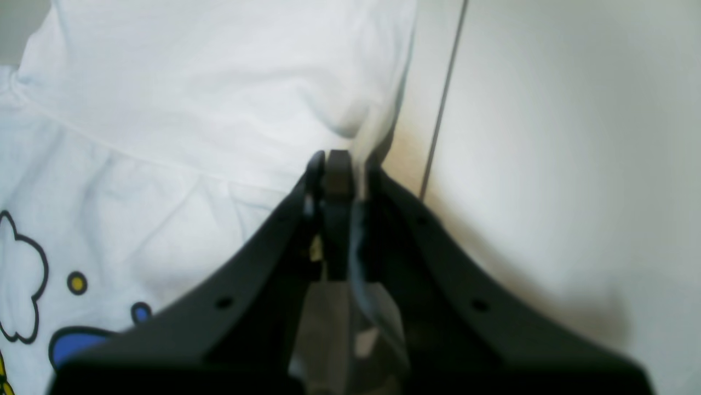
Q1. closer one? the T-shirt near <192, 98> / pixel <445, 243>
a. the T-shirt near <192, 98> b. pixel <445, 243>
A1. b. pixel <445, 243>

Q2. Is pixel <602, 145> more distant from the camera than 7.5 inches?
a. Yes b. No
A2. b. No

Q3. In three-dimensional space, how far apart are the T-shirt near <192, 98> and pixel <649, 97>?
a. 3 inches b. 2 inches c. 4 inches d. 7 inches
A3. d. 7 inches

Q4. What's the camera's distance to pixel <656, 215>?
a. 4 inches b. 6 inches c. 2 inches d. 3 inches
A4. a. 4 inches

Q5. For this image, determine the depth of pixel <649, 97>.
a. 20 inches b. 9 inches c. 4 inches
A5. c. 4 inches

Q6. What depth does the camera see pixel <43, 45> at?
a. 6 inches b. 4 inches
A6. a. 6 inches

Q7. In this image, is pixel <280, 284> over 2 inches away from the camera?
a. Yes b. No
A7. a. Yes

Q8. How far is it from pixel <43, 45> over to pixel <445, 243>?
a. 6 inches b. 14 inches c. 4 inches d. 9 inches
A8. d. 9 inches

